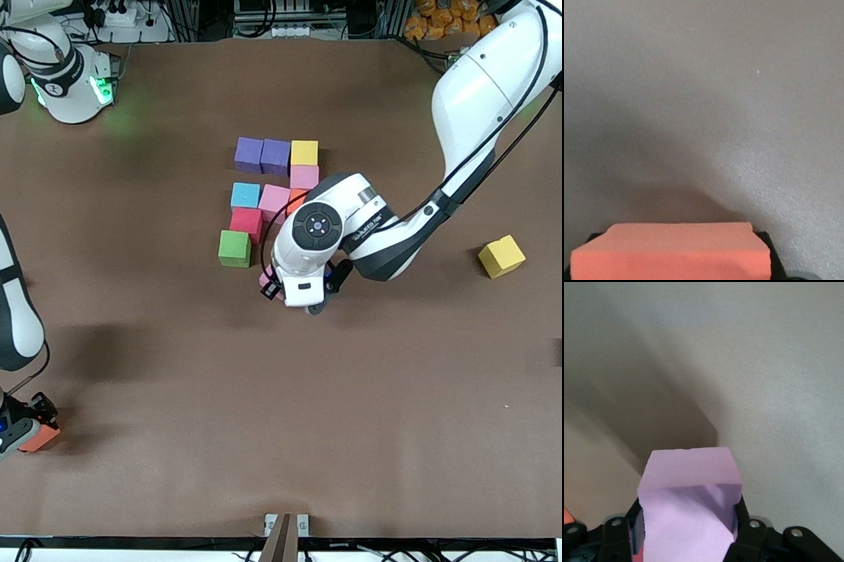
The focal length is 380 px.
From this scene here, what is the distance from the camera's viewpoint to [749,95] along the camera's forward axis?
0.18 meters

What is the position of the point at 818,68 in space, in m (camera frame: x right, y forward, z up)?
(0.056, 0.185, 0.035)

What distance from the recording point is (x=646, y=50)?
18.4 cm

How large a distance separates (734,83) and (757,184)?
0.162 ft

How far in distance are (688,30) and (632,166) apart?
7.1cm

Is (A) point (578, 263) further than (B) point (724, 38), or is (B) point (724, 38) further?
(B) point (724, 38)

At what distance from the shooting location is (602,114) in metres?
0.18

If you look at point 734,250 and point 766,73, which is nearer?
point 734,250

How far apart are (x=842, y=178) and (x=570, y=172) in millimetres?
127

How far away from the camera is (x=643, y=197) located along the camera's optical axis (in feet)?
0.59

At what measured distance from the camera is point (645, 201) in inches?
7.03

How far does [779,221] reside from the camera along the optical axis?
17.9 cm

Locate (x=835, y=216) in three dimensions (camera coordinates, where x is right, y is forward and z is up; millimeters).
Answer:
(61, 180, -35)

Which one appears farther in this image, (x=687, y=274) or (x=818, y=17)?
(x=818, y=17)

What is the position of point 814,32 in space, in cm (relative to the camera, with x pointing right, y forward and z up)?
(5.5, 18.6, 5.3)

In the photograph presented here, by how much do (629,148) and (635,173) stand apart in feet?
0.04

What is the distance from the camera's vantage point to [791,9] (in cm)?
18.7

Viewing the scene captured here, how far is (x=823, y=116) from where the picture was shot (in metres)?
0.18

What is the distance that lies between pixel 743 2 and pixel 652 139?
0.08 m

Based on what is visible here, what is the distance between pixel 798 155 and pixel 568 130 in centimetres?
10.9

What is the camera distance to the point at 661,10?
185 millimetres
